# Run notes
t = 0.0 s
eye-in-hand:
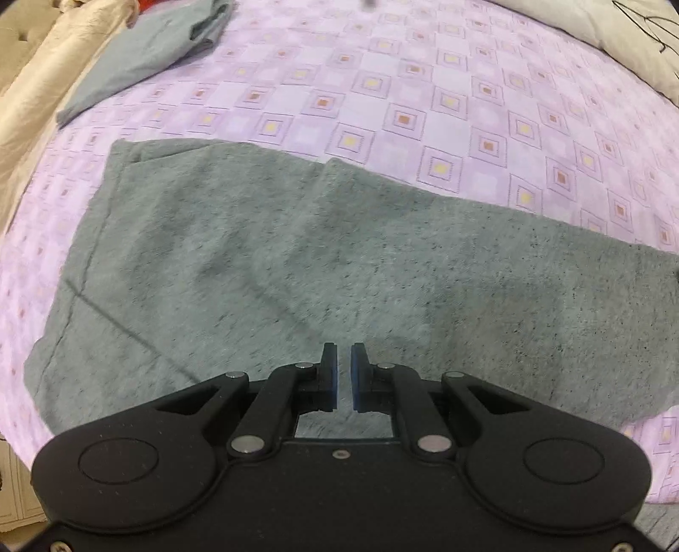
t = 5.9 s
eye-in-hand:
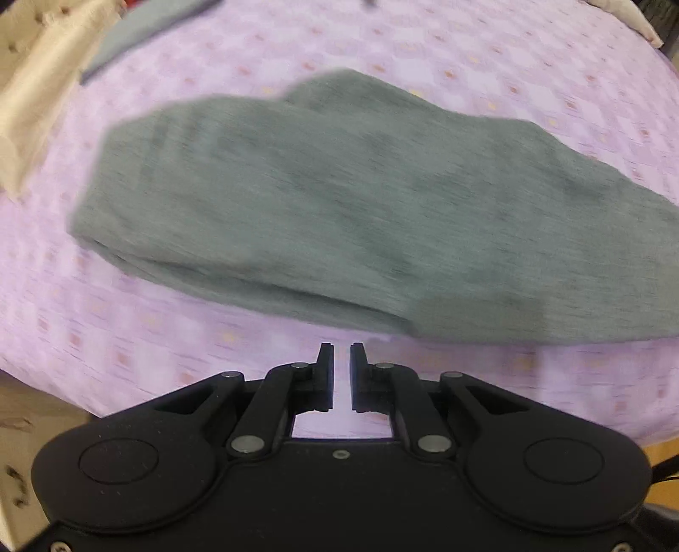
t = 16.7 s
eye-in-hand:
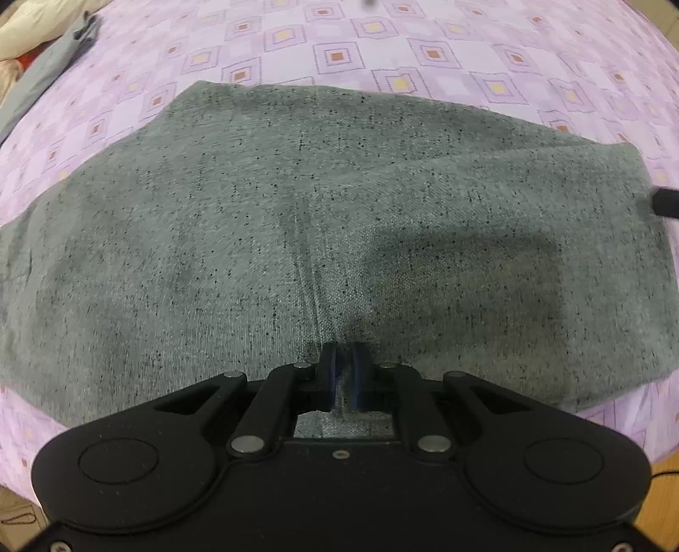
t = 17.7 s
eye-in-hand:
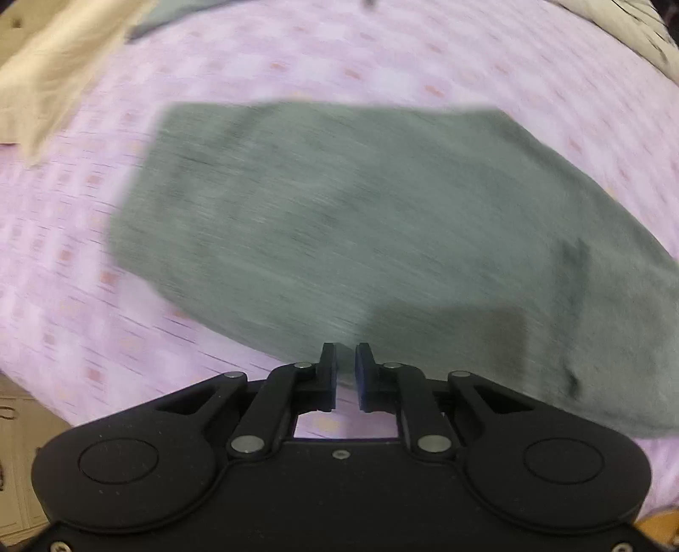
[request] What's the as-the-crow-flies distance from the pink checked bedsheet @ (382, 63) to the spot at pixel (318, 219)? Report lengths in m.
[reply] 0.185
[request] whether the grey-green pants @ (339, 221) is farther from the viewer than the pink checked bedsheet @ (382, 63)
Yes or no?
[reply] No
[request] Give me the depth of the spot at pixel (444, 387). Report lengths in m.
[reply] 0.095
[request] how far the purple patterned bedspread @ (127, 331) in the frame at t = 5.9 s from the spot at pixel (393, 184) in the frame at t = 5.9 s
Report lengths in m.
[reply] 0.260
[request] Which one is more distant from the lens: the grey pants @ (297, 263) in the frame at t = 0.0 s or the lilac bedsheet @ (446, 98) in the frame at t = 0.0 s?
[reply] lilac bedsheet
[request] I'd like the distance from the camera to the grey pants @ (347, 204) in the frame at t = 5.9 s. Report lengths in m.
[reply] 0.219
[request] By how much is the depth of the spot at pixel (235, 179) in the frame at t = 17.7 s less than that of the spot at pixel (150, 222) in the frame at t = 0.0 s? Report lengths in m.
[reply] 0.036
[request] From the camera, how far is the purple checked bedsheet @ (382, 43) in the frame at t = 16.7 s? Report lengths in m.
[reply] 0.182
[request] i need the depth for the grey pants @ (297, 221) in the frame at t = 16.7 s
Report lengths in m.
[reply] 0.147
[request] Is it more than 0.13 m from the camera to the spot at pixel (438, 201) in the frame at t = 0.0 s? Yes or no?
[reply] Yes
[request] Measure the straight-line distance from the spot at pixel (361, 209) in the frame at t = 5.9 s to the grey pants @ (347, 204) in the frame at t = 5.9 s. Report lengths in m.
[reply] 0.010
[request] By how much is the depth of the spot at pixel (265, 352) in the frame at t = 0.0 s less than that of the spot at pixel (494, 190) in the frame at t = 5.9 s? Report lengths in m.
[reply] 0.037
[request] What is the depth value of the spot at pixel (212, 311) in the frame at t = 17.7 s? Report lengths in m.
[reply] 0.184
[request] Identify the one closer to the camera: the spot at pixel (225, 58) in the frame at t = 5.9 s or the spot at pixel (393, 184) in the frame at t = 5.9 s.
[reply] spot at pixel (393, 184) in the frame at t = 5.9 s
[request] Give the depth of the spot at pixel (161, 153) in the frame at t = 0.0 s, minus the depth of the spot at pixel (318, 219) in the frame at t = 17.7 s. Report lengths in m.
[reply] 0.068
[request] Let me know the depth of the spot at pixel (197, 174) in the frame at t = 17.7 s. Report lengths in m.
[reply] 0.198
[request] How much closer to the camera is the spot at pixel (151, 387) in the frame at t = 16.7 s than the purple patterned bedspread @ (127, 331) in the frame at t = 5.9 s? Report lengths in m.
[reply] 0.095
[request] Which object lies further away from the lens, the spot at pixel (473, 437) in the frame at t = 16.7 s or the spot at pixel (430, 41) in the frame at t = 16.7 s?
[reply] spot at pixel (430, 41) in the frame at t = 16.7 s
